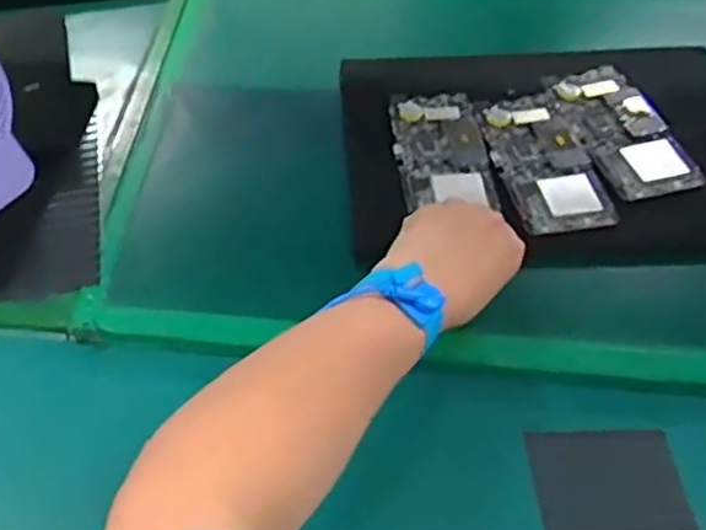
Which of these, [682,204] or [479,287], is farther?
[682,204]

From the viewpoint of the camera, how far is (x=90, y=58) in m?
0.749

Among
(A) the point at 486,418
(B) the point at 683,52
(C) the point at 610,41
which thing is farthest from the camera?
(C) the point at 610,41

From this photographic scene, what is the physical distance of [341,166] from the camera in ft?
2.105

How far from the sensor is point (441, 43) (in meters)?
1.037

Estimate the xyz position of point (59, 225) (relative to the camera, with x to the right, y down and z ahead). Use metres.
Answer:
(-0.243, -0.033, 0.609)

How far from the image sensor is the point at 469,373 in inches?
20.43

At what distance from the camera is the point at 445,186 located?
0.602m

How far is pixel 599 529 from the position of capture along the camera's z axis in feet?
1.538

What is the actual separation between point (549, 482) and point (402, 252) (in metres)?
0.173

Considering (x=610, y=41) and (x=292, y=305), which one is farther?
(x=610, y=41)

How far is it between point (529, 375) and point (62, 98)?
1.612 feet

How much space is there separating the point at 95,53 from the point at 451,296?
0.467m

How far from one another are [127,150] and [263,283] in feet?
0.665

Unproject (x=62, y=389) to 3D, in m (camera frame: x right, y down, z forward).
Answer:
(-0.218, 0.093, 0.550)

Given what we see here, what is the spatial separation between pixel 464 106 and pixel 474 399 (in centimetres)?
27.6

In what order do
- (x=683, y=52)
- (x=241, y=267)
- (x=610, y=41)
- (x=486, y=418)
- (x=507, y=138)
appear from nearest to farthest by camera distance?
(x=486, y=418) → (x=241, y=267) → (x=507, y=138) → (x=683, y=52) → (x=610, y=41)

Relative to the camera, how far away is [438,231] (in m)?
0.510

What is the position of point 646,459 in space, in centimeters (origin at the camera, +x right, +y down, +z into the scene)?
(18.2, 12.2, 50.2)

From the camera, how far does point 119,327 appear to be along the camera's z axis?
53.4cm

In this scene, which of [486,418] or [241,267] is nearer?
[486,418]

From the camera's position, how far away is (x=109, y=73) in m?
0.731

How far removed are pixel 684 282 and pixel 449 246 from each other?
196 mm
